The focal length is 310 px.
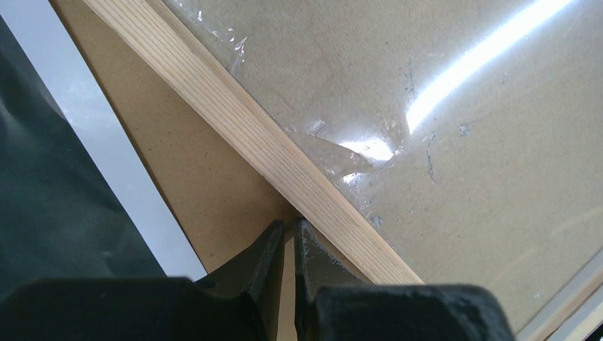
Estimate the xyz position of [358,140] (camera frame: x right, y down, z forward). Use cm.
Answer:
(2.6, -1.7, 15.5)

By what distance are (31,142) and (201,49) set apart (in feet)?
0.245

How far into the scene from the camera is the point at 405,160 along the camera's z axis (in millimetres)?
165

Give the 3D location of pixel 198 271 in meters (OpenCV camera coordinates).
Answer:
(-0.052, 0.047, 0.146)

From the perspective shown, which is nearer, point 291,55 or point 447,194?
point 291,55

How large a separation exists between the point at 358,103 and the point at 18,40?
0.441 ft

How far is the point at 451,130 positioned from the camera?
16.8 centimetres

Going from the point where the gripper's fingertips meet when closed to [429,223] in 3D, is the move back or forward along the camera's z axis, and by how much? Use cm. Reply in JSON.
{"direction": "forward", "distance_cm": 3.1}

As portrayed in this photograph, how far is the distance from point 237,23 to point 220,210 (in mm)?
83

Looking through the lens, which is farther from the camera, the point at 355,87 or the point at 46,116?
the point at 355,87

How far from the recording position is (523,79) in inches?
6.81

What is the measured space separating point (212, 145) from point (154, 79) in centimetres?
3.4

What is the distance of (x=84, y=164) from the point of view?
0.122 meters

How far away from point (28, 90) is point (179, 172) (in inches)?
2.35

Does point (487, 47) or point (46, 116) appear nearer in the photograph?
point (46, 116)

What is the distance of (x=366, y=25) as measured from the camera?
0.142 meters

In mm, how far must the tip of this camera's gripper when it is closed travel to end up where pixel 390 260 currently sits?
59

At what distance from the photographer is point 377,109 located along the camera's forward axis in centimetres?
15.4

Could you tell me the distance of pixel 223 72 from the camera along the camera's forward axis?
120 millimetres

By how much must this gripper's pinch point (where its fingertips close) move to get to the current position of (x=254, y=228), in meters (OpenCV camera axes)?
(-0.017, 0.002, 0.001)

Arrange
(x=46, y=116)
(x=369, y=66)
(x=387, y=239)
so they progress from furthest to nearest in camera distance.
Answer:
(x=387, y=239)
(x=369, y=66)
(x=46, y=116)

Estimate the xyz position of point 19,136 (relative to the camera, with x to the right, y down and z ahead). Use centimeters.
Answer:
(-10.9, -1.4, 11.5)

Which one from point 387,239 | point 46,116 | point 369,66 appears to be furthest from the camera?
point 387,239

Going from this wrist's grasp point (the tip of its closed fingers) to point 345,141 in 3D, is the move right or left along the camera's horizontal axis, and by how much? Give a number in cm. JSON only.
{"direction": "right", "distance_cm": 2.8}

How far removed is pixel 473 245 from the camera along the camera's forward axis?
0.632ft

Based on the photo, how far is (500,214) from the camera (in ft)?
0.633
